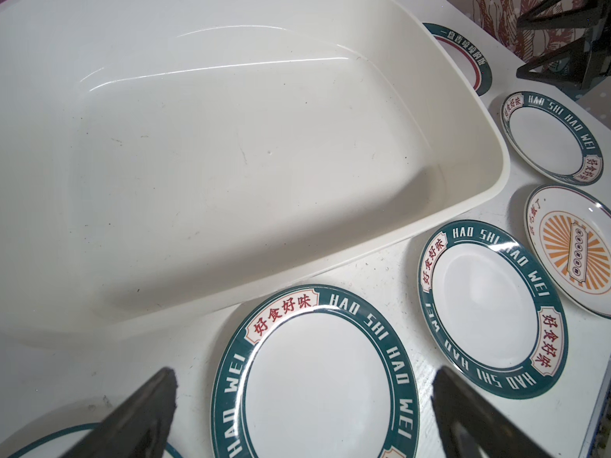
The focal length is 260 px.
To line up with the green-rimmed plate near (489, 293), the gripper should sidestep right.
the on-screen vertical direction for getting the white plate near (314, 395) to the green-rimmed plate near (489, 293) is up
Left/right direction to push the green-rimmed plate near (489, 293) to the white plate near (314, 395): left.
